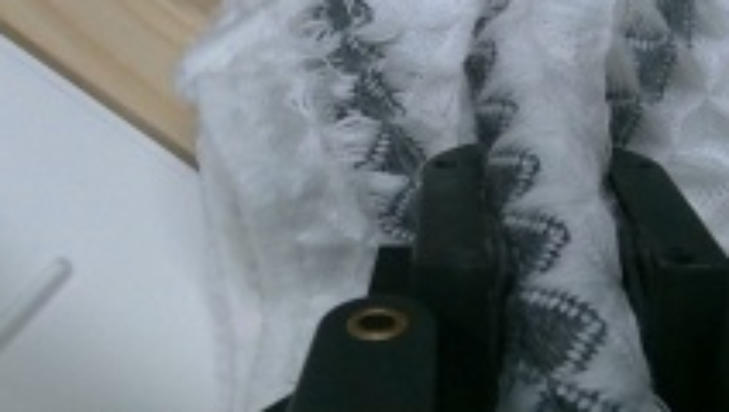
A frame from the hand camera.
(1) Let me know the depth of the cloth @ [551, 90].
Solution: 8.4 cm
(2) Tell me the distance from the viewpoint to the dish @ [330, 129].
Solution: Not in frame
